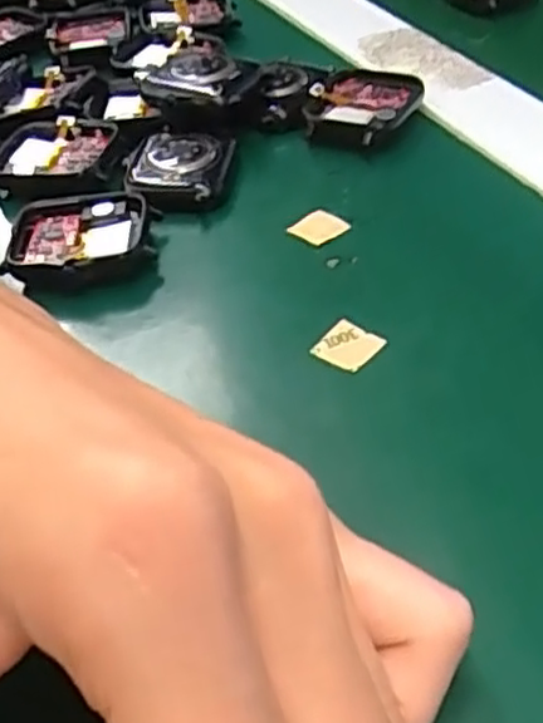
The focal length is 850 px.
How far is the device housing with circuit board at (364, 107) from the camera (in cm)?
32.1
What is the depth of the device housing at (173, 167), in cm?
30.1
